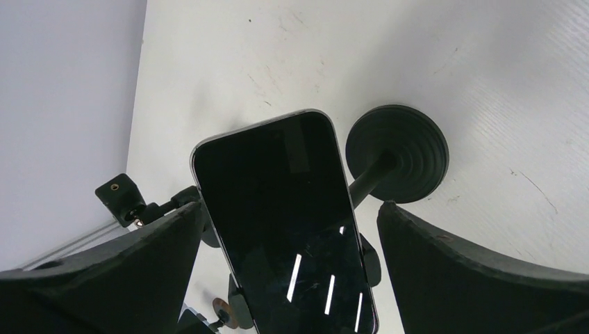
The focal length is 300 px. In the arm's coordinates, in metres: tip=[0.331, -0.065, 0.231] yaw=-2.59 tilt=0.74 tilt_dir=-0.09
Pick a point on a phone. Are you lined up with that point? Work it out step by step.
Phone: pixel (269, 174)
Spot straight below the gripper: (291, 205)
Offset right in the image ≈ -0.010 m
Offset up in the image ≈ 0.017 m
Image right, in the arm's axes = (cos(yaw), sin(yaw)) = (cos(-2.59), sin(-2.59)) = (-0.852, -0.524)
Image up, in the arm's axes = (-sin(yaw), cos(yaw)) = (0.524, -0.852)
Move = offset right × image right + offset up × image up = -0.010 × (-0.852, -0.524) + 0.017 × (0.524, -0.852) = (0.017, -0.009) m
Target = tip + move = (0.331, -0.065) + (0.017, -0.009) = (0.348, -0.074) m
Length of the move = √(0.017² + (-0.009)²) = 0.019 m
Lined up (within 0.02 m)? 0.019 < 0.02, so yes
